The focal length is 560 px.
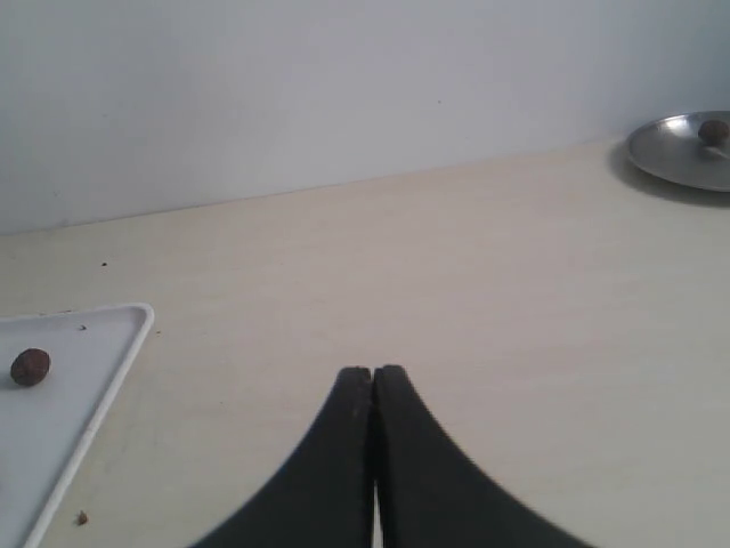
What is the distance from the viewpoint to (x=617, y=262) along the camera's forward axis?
1.503ft

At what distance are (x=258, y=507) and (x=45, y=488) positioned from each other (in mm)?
349

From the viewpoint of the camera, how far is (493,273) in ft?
1.536

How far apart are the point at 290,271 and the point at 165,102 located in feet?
0.843

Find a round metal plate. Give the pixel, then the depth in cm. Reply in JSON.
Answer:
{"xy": [673, 154], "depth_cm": 59.4}

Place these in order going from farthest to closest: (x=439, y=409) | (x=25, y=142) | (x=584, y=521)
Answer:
(x=25, y=142) > (x=439, y=409) > (x=584, y=521)

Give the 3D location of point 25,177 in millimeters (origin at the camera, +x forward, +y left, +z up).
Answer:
(667, 396, 87)

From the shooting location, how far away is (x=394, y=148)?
65.8cm

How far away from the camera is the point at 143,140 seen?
0.647m

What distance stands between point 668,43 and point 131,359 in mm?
614

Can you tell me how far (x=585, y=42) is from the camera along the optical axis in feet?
1.974

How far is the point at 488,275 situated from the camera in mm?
467

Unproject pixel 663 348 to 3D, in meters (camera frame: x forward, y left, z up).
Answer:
(0.371, -0.196, -0.064)

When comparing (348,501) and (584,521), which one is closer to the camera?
(348,501)

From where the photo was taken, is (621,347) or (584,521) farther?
(621,347)

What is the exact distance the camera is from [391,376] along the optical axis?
11.1cm

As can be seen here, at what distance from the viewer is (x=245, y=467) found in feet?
1.109

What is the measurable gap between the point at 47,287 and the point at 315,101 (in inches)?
13.10
